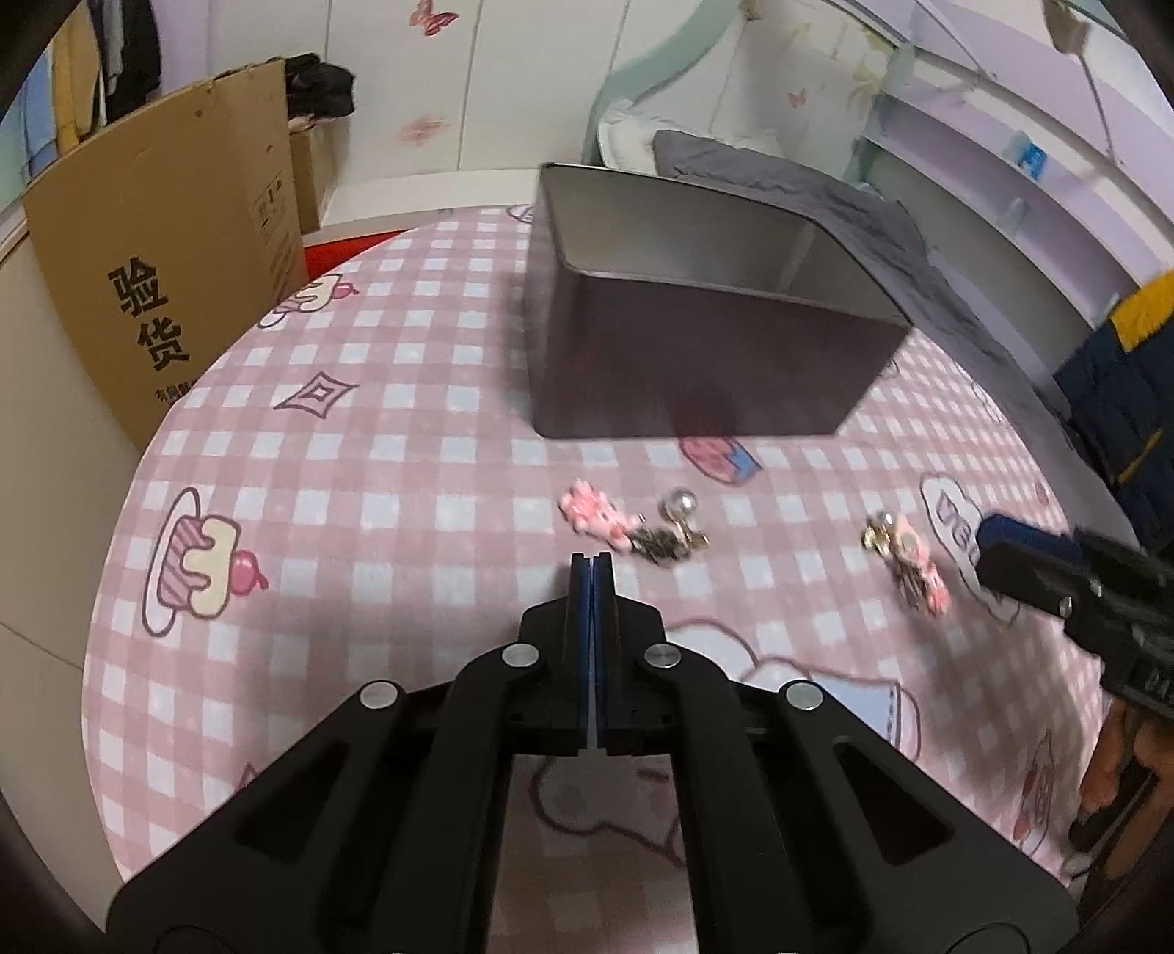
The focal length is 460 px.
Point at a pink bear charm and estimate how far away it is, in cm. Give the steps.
Position in the image: (588, 511)
Opposite edges: (563, 495), (631, 540)
Span in the image = sqrt((631 - 563)^2 + (540 - 495)^2) = 82 px
Actual span: about 2.6 cm
Distance from the camera = focal length * actual span / span in the image = 460 * 2.6 / 82 = 14.6 cm
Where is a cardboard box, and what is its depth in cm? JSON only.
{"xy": [312, 150], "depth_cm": 66.1}
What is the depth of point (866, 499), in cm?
16.9
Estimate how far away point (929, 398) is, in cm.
23.6
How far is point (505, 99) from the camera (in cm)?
95.5
